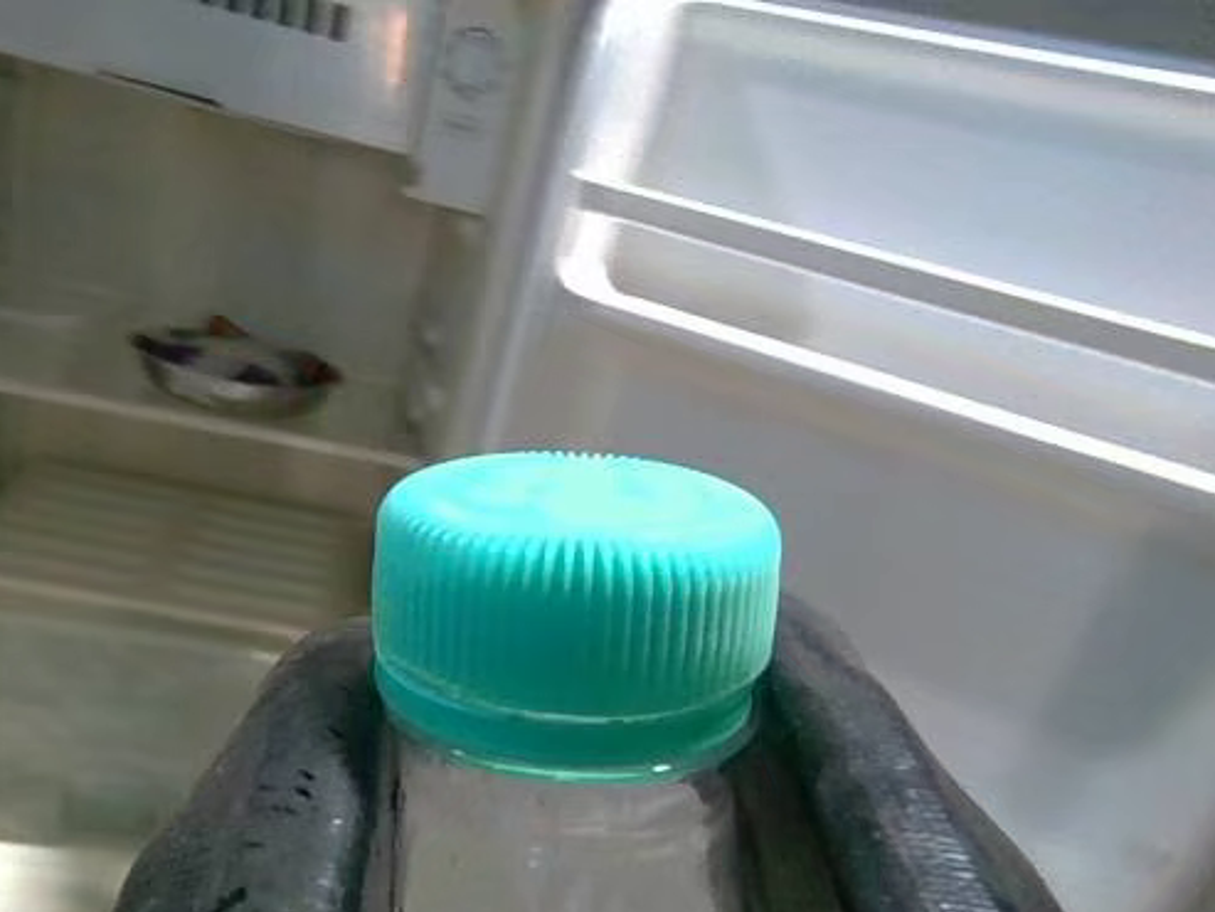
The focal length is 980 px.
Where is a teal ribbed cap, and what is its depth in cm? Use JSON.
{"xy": [577, 592], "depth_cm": 6.5}
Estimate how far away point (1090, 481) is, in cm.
39.1
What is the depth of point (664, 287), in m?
0.450
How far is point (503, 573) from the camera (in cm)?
6.6
